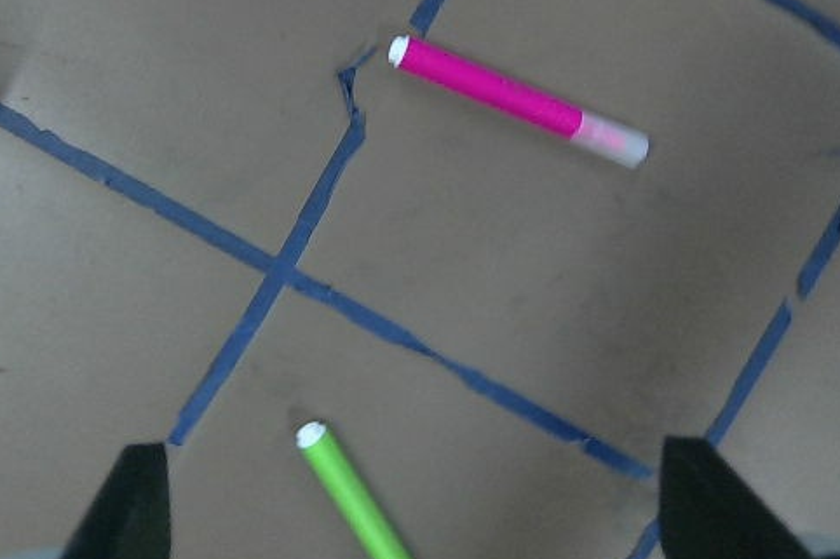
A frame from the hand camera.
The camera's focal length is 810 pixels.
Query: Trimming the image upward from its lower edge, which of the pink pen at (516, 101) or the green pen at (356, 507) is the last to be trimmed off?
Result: the pink pen
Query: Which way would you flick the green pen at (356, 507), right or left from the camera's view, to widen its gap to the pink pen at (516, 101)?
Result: left
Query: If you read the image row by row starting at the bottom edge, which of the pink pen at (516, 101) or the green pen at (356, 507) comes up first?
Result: the green pen
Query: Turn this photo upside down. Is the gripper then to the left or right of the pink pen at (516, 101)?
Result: right
